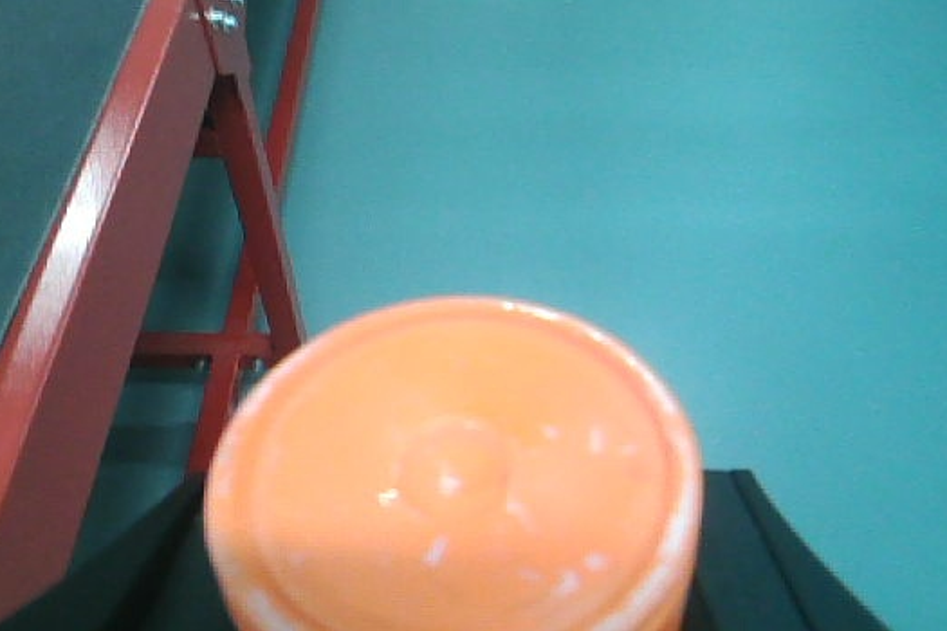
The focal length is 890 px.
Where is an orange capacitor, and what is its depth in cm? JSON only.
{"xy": [451, 487], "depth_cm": 9.4}
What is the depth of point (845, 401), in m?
1.378
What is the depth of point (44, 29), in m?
0.693
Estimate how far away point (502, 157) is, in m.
1.760
